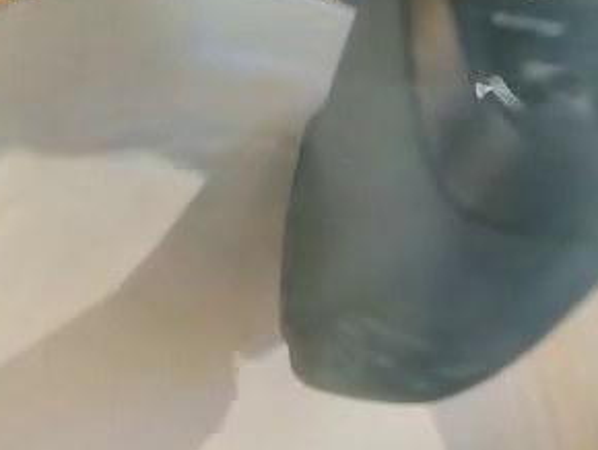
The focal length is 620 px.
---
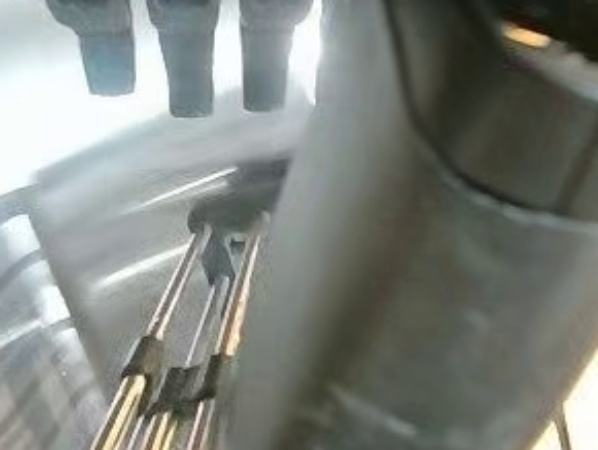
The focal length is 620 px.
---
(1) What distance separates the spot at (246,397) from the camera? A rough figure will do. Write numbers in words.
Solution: seventy-three millimetres
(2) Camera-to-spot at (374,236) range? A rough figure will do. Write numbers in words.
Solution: fifty-two millimetres
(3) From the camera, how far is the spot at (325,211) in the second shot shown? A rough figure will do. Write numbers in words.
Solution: fifty-seven millimetres
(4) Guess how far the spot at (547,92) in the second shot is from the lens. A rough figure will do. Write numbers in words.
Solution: forty-one millimetres
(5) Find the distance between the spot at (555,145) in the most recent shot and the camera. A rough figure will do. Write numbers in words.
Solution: forty-two millimetres
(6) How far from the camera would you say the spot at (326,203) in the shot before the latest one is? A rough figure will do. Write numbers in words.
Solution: eighty-two millimetres
